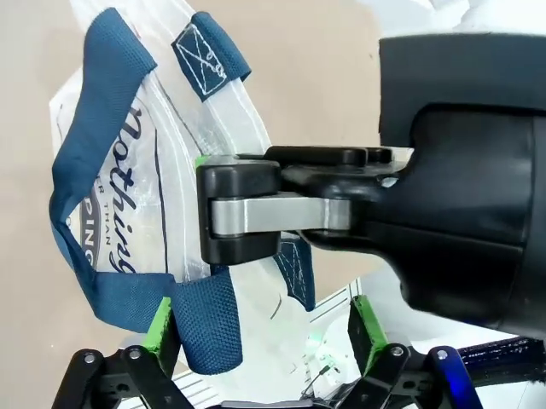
the spot at (305,179) depth estimate (cm)	8.6
camera depth of the spot at (31,146) (cm)	28.5
depth order the spot at (403,169) vs the spot at (265,22) - farther	spot at (265,22)
the spot at (305,179) to the spot at (403,169) dist (cm)	2.7
the spot at (26,322) range from camera (cm)	27.7
depth at the spot at (49,147) (cm)	29.9
the spot at (287,73) camera range (cm)	51.8
true distance the spot at (287,73) to the spot at (49,147) (cm)	40.6
